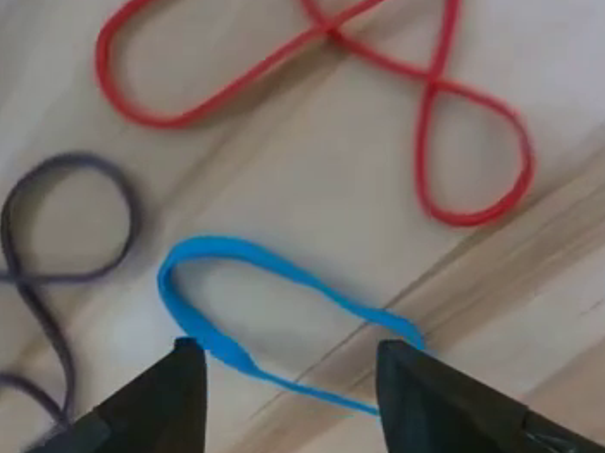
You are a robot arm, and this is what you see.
Prompt: Camera distance of the spot at (435, 424) (centimeters)? Reply in plain English.
Response: 8.0 cm.

Prompt: dist the spot at (269, 45) to the spot at (457, 21) (centimeters)? Reply in plain English.
Response: Roughly 3.7 cm in a straight line.

Prompt: Tell me the distance from the viewpoint to the spot at (328, 121). Report lengths in centimeters. Reply in plain English.
Response: It's 12.1 cm away.

Prompt: distance from camera to the spot at (404, 403) (centimeters)? Reply in plain English.
Response: Close to 9.1 cm.

Prompt: What's the depth to the spot at (457, 21) (centimeters)? Reply in plain English.
Response: The camera is 11.5 cm from the spot at (457, 21).

Prompt: Give me the depth of the spot at (269, 45). Report lengths in centimeters. Reply in plain English.
Response: It's about 11.5 cm away.

Prompt: Less than 20 cm from the camera: is that where the spot at (188, 267) is? Return a boolean.
Response: true

